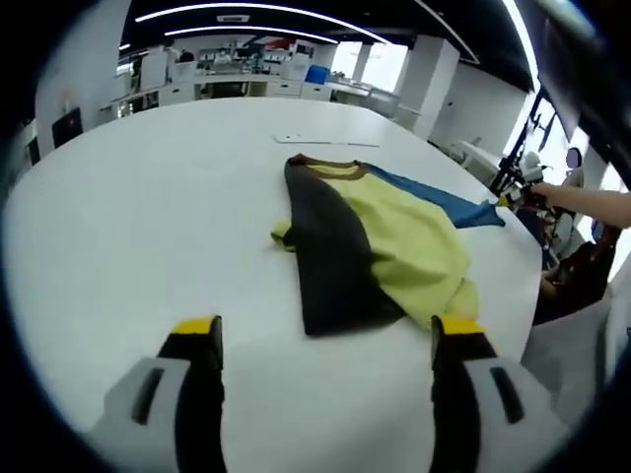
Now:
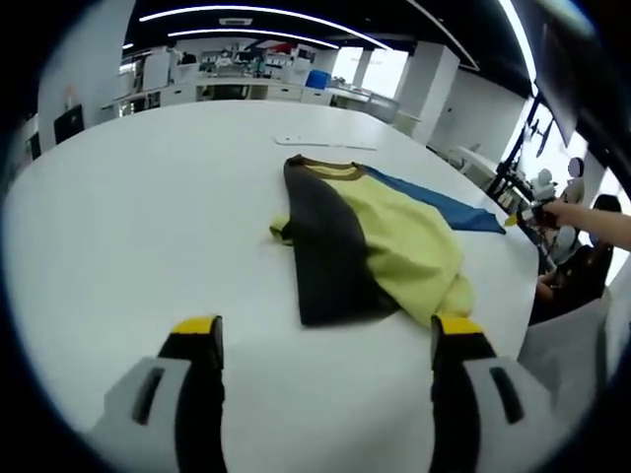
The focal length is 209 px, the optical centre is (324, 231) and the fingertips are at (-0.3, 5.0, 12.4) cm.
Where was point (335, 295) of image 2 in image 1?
[340, 303]
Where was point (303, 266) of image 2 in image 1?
[306, 273]
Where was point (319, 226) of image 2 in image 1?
[321, 230]
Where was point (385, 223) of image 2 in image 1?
[389, 225]
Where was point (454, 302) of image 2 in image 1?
[459, 307]
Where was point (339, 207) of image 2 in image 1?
[341, 209]
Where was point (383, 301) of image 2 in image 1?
[387, 307]
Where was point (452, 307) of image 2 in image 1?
[457, 313]
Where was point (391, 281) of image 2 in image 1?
[396, 287]
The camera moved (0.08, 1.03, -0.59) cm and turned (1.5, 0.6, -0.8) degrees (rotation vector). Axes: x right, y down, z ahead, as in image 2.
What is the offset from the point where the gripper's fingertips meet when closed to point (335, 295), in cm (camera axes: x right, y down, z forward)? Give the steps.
Match in image 1: (340, 303)
Lens distortion: too large to triangulate
Depth ~ 17.1 cm
Right of the camera ~ 0.9 cm
Down from the camera ~ 5.4 cm
Offset = (right, down, depth) - fingertips = (0.9, 5.4, 17.1) - (-0.3, 5.0, 12.4) = (1.2, 0.4, 4.7) cm
Between the fingers? no
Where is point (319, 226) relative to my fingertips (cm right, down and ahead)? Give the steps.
Match in image 1: (321, 230)
Lens distortion: small
Corrected for the turn = (321, 230) rotated by (-1.5, -0.6, 0.8) degrees = (319, 235)
Parallax in y = 235 - 226 = 9 px, too small to triangulate
Depth ~ 20.7 cm
Right of the camera = (x - centre x) * depth / focal length = (319 - 324) * 20.7 / 209 = -0.5 cm
Down from the camera = (y - centre y) * depth / focal length = (226 - 231) * 20.7 / 209 = -0.5 cm
Offset = (right, down, depth) - fingertips = (-0.5, -0.5, 20.7) - (-0.3, 5.0, 12.4) = (-0.2, -5.5, 8.3) cm
Between the fingers? no
